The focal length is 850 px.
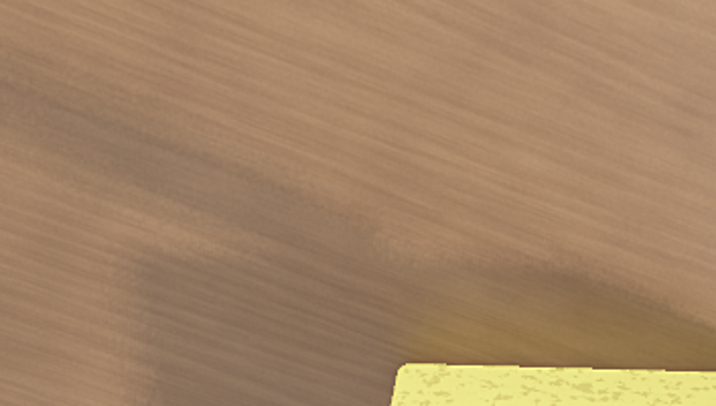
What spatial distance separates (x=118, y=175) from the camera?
8.69 inches

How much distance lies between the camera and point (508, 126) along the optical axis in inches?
7.97

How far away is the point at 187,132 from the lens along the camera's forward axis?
0.215m

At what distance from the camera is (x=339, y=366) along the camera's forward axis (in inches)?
8.98

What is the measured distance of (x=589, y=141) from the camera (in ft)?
0.658
